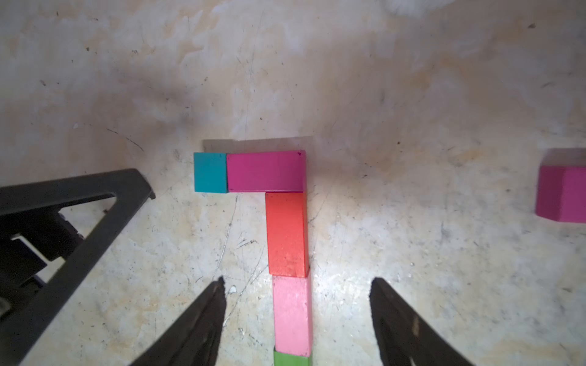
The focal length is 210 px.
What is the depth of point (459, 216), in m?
0.15
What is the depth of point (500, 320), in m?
0.14
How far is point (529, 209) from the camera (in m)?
0.14
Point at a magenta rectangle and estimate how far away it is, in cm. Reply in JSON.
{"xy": [265, 170], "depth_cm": 16.0}
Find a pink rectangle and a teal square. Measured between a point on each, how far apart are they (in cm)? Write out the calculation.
Pink rectangle: pixel (292, 315), depth ≈ 16.7 cm
Teal square: pixel (210, 173), depth ≈ 17.1 cm
Offset across the image ≈ 12.8 cm
Depth offset = 17.1 − 16.7 = 0.4 cm
Straight-line distance = √(offset across the image² + depth offset²) = √(12.8² + 0.4²) = 12.8 cm
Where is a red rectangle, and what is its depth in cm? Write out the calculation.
Pixel: (286, 233)
Edge pixels: (285, 192), (288, 277)
Size in the image = √((288 − 285)² + (277 − 192)²) = 85 px
Real size ≈ 6.2 cm
Depth = focal length × real size / size in the image = 210 × 6.2 / 85 = 15.3 cm
